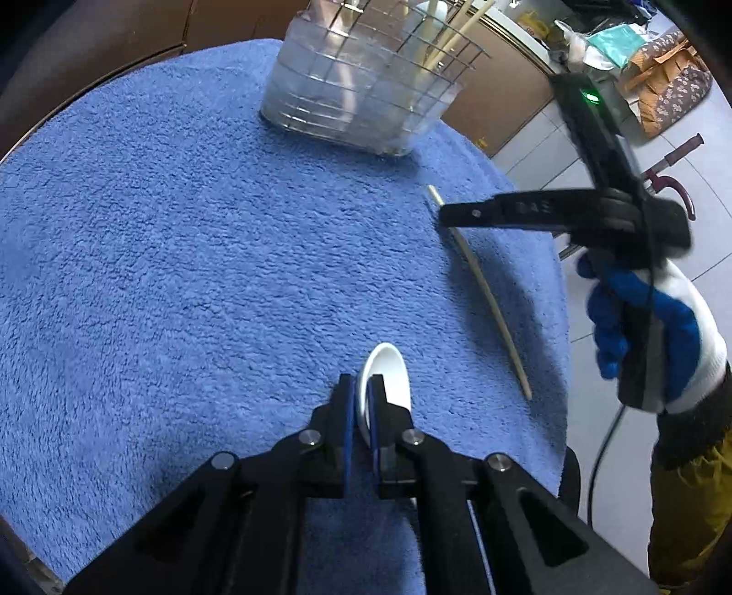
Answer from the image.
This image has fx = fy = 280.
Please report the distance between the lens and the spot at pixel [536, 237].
33.2cm
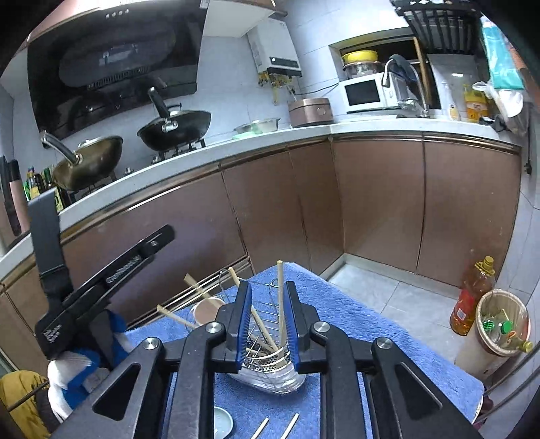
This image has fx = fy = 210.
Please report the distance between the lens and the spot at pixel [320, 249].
100.8cm
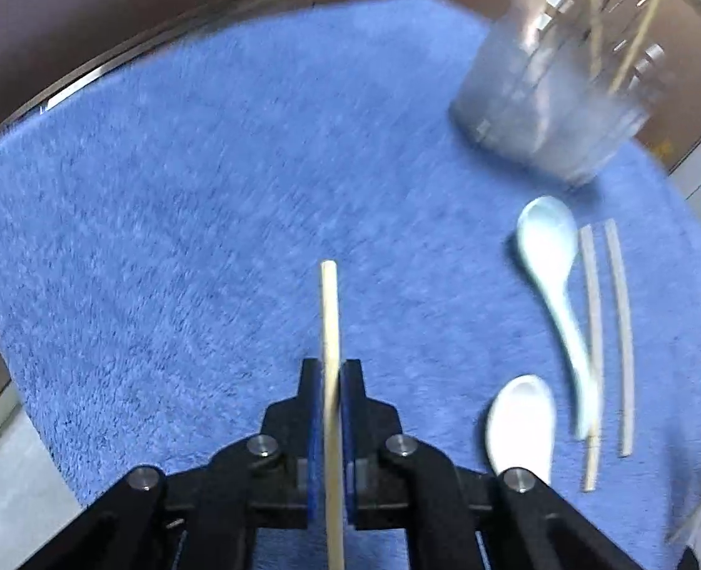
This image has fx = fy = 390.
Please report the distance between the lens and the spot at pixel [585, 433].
18.3cm
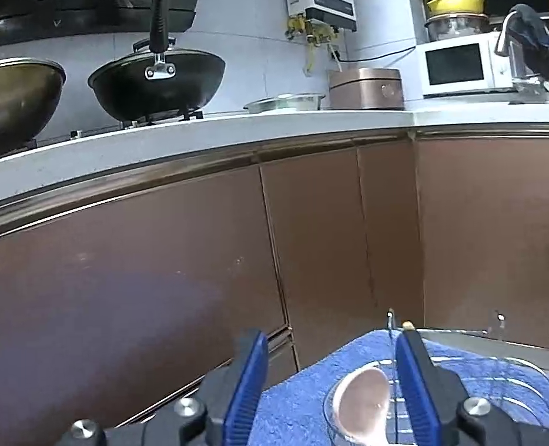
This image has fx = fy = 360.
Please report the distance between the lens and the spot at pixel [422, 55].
138.3cm
